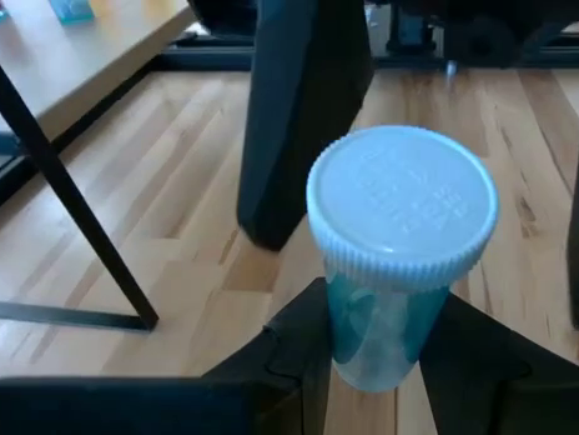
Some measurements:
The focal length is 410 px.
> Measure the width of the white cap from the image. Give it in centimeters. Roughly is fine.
3 cm.
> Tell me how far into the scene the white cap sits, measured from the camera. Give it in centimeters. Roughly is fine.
6 cm.
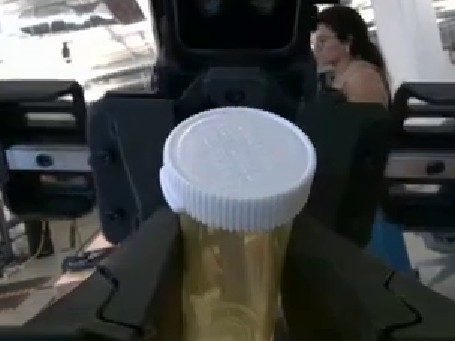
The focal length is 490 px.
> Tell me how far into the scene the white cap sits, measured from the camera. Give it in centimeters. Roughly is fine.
9 cm.
